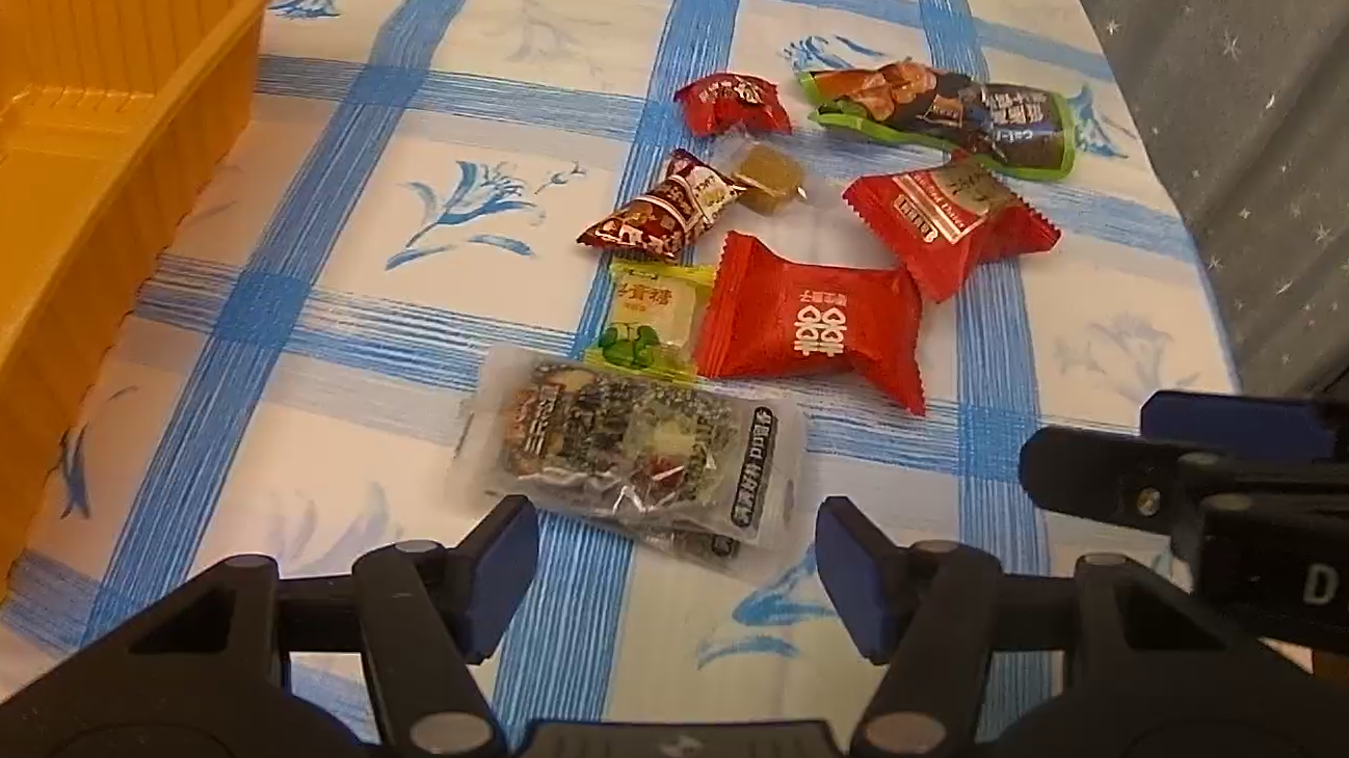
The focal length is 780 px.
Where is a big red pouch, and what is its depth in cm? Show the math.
Pixel: (777, 315)
Edge pixels: (711, 302), (917, 340)
Span in the image = sqrt((917 - 711)**2 + (340 - 302)**2) = 209 px
Real span ~ 6.0 cm
Distance from the camera = focal length * real span / span in the image = 780 * 6.0 / 209 = 22.4 cm
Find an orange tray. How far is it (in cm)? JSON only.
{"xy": [61, 108], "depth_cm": 25.6}
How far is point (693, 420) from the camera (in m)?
0.188
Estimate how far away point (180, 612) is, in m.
0.072
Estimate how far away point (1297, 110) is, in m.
0.737
